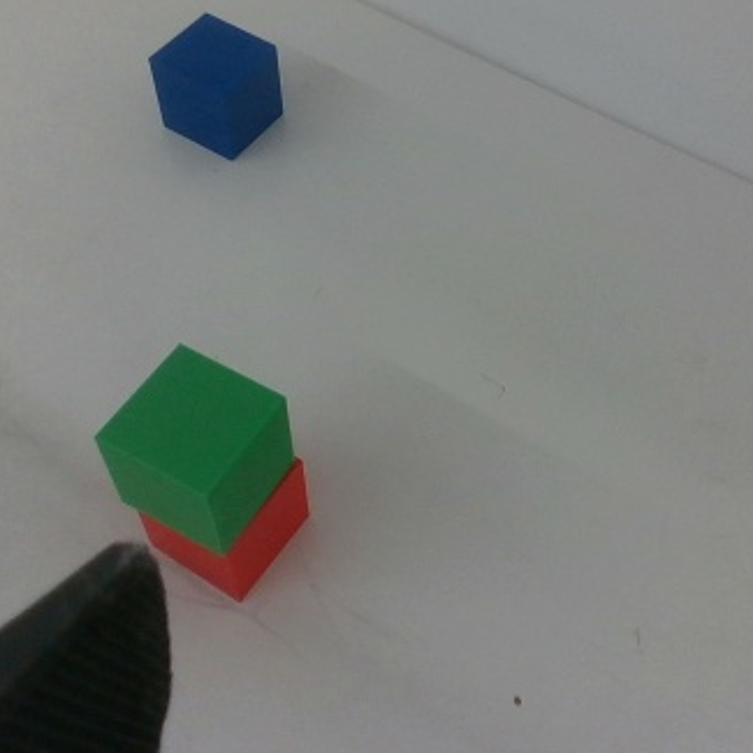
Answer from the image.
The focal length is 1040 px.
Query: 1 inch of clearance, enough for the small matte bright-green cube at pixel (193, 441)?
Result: no
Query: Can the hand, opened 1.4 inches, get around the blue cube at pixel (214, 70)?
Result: no
